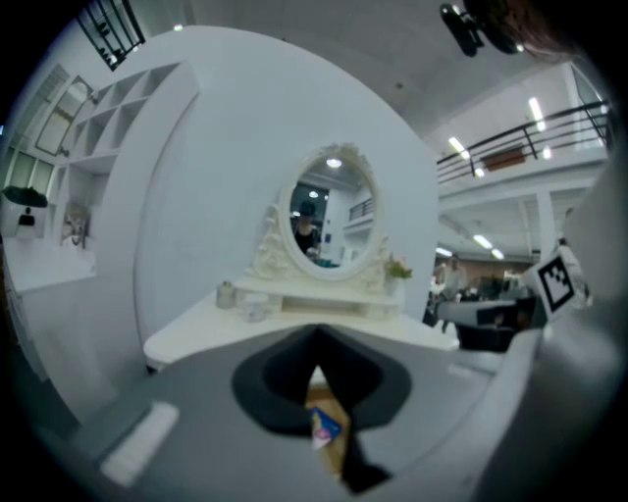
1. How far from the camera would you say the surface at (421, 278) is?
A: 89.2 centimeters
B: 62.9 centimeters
A
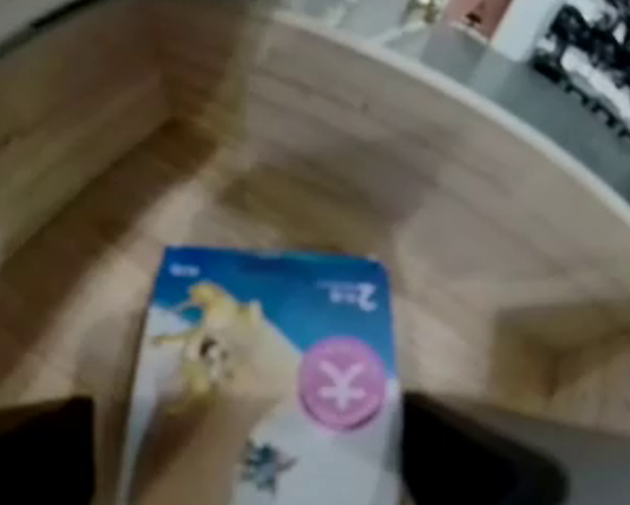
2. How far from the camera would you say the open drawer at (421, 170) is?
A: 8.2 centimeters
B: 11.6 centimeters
B
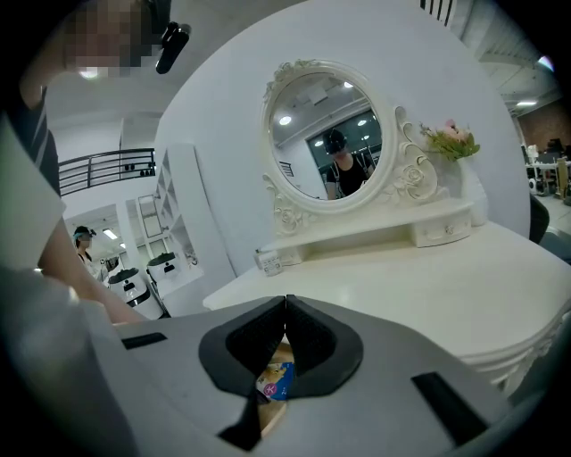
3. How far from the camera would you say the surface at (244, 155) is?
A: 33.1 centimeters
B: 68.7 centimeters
B
